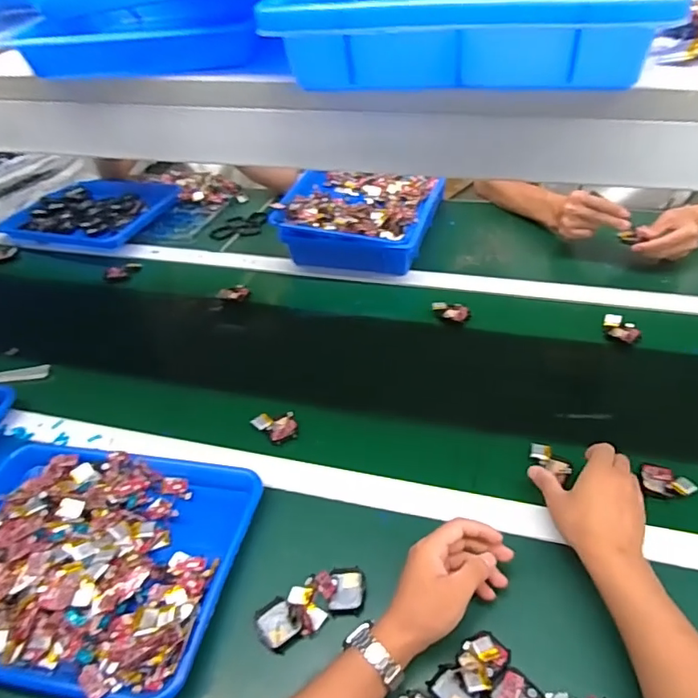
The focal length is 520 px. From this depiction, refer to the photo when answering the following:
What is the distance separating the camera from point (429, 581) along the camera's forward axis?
42.9 centimetres

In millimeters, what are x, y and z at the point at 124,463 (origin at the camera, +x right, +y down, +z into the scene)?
(-256, 136, 618)

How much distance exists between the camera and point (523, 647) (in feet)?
1.450

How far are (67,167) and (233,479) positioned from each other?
40.91 inches

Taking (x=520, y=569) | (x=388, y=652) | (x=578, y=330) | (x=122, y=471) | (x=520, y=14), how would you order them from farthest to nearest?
(x=578, y=330) → (x=122, y=471) → (x=520, y=569) → (x=388, y=652) → (x=520, y=14)

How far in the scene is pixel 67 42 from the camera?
0.377 meters

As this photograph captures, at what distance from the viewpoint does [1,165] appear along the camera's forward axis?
1214 millimetres

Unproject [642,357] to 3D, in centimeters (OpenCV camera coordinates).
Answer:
(62.8, 1.8, 105.6)

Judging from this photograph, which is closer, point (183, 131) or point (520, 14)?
point (520, 14)

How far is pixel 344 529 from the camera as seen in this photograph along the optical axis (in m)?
0.571

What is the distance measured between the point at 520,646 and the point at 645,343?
0.687 metres

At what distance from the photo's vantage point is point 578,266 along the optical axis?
0.929 meters

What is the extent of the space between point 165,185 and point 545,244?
0.787m

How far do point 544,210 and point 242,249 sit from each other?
579 millimetres

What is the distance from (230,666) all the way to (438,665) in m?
0.192

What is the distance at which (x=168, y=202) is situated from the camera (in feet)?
3.683

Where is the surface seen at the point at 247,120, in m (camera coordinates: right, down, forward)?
(-0.069, -0.160, 0.395)

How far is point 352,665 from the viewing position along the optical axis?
0.402 m

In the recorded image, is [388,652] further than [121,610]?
No

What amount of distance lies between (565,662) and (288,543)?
11.61 inches

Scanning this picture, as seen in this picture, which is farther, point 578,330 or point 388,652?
point 578,330

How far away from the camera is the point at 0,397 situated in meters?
0.729

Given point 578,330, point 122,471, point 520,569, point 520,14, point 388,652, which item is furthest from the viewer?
point 578,330
